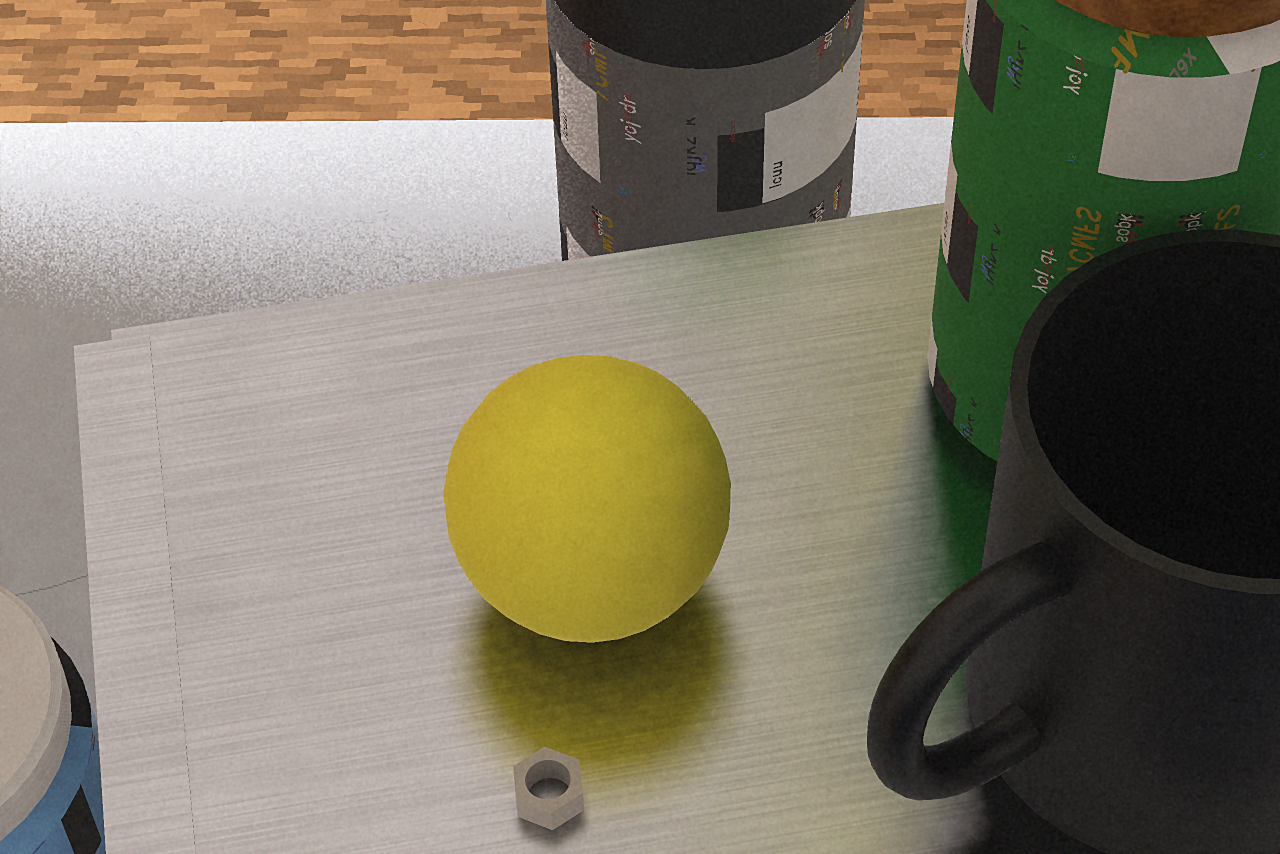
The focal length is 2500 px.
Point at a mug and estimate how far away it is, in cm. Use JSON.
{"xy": [1114, 623], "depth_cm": 42.1}
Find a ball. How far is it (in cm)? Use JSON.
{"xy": [587, 498], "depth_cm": 46.5}
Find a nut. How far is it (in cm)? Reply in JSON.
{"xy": [545, 769], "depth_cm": 48.4}
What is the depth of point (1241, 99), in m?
0.436
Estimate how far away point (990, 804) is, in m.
0.481
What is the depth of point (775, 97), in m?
0.665
